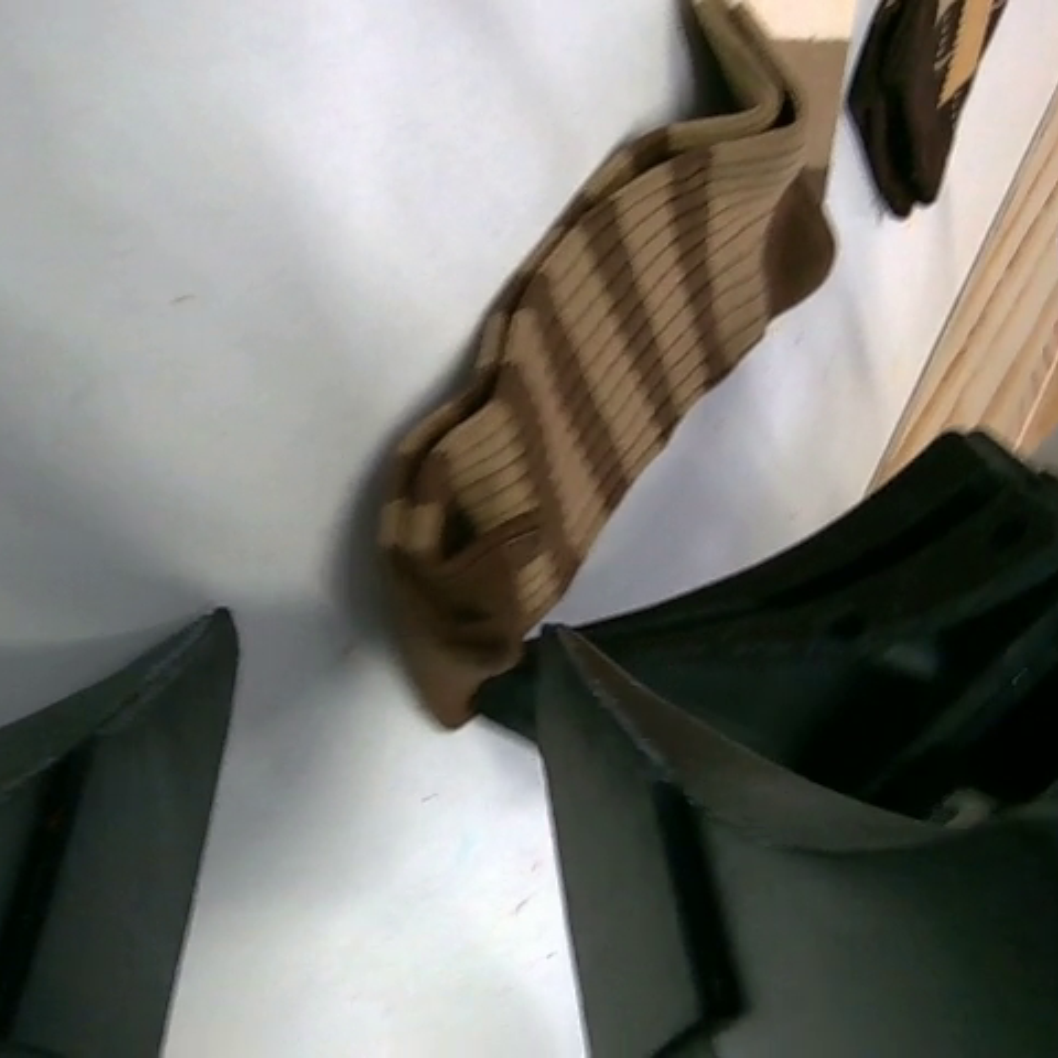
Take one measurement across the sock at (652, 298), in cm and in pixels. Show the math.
Actual size ~ 15.3 cm
Endpoints: (406, 664), (796, 87)
Size in the image = sqrt((796 - 406)**2 + (664 - 87)**2) = 696 px
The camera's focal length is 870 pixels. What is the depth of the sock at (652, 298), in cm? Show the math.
Depth = focal length * actual size / size in the image = 870 * 15.3 / 696 = 19.1 cm
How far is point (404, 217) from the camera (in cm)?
15.2
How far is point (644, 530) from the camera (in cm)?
25.6
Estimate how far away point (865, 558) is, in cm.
18.1
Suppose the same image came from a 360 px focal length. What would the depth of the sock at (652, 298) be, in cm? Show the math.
Depth = focal length * actual size / size in the image = 360 * 15.3 / 696 = 7.9 cm
